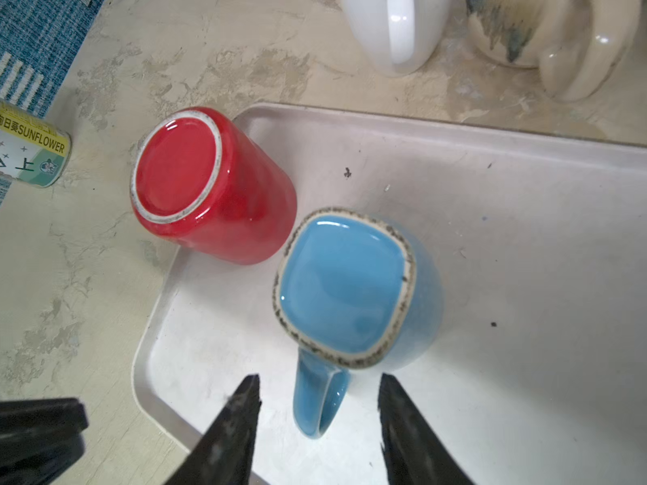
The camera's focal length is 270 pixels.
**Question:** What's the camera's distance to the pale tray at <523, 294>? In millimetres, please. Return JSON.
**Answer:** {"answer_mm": 166}

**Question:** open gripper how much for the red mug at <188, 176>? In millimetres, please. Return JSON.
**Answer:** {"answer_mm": 79}

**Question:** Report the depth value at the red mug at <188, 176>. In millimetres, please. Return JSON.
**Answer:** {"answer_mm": 167}

